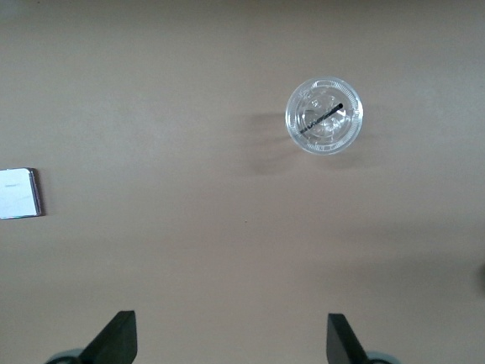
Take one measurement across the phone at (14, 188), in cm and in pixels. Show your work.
True size ~ 8.8 cm
Opposite edges: (12, 169), (18, 218)
Apparent size = sqrt((18 - 12)**2 + (218 - 169)**2) = 49 px
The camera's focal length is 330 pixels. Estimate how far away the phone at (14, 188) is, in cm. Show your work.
Distance from the camera = focal length * true size / apparent size = 330 * 8.8 / 49 = 59.3 cm
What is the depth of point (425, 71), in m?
0.532
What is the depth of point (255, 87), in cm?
54.6
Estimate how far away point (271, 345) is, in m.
0.599
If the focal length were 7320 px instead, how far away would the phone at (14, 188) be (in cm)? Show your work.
Distance from the camera = focal length * true size / apparent size = 7320 * 8.8 / 49 = 1314.6 cm
